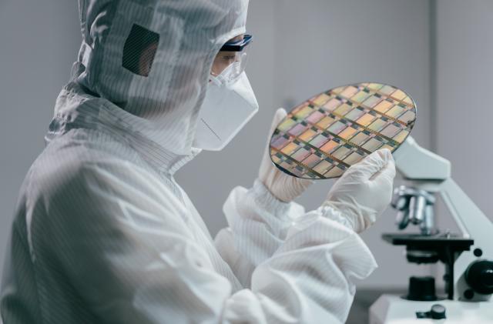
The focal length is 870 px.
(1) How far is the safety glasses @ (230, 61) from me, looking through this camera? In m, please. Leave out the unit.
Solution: 1.086
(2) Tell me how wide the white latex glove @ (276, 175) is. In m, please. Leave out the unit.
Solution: 0.080
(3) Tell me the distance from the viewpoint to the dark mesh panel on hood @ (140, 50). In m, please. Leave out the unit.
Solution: 0.974
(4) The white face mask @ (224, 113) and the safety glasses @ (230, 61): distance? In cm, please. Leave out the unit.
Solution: 7.9
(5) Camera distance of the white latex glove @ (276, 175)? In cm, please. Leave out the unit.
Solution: 132.8
